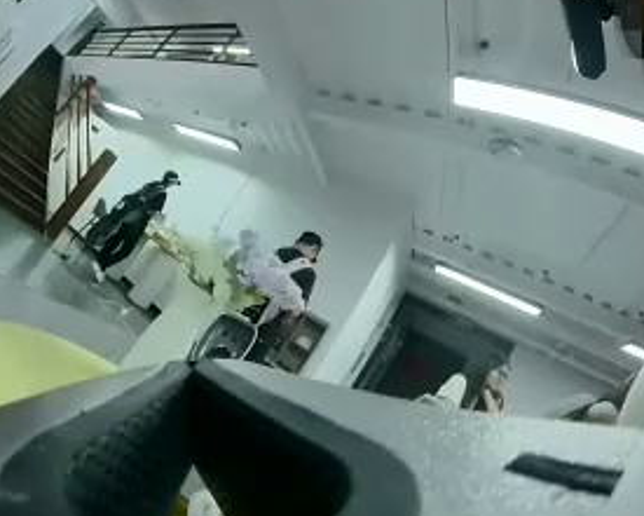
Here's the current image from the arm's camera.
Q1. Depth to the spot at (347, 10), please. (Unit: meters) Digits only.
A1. 2.162

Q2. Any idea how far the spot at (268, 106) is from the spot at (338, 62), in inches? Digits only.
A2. 53.1

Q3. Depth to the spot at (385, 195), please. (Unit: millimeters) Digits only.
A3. 4255

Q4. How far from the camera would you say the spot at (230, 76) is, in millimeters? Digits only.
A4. 3518

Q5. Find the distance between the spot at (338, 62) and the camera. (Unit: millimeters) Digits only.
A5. 2689

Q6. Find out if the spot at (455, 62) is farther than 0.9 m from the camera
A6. Yes

